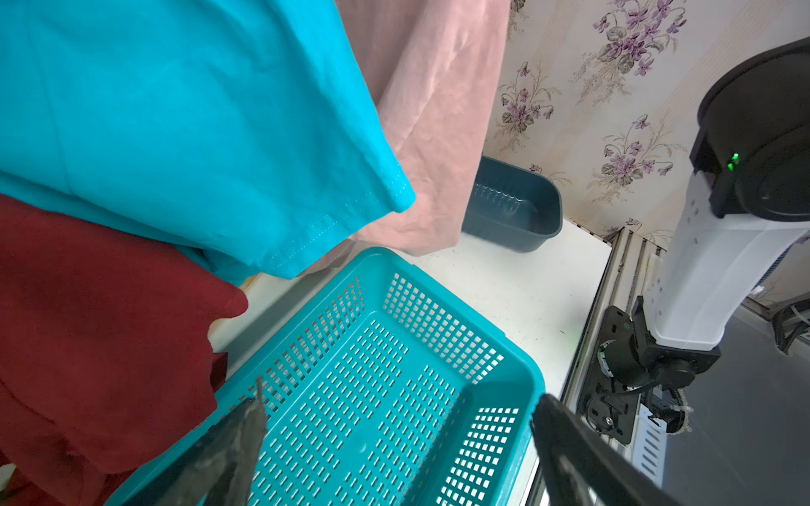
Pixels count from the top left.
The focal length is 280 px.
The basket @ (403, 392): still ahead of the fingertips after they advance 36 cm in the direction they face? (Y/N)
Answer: N
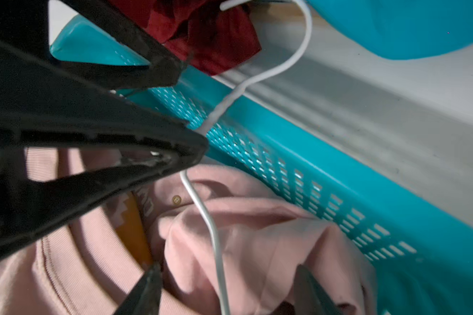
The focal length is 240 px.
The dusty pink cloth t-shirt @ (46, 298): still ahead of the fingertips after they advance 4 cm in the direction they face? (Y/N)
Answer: N
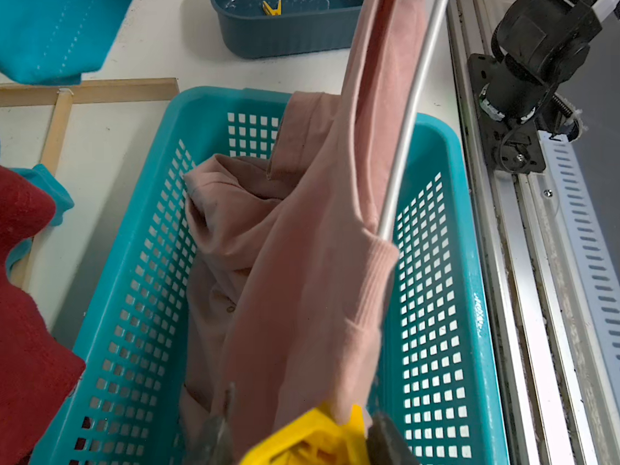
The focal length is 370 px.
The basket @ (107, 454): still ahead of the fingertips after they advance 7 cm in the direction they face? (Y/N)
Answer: Y
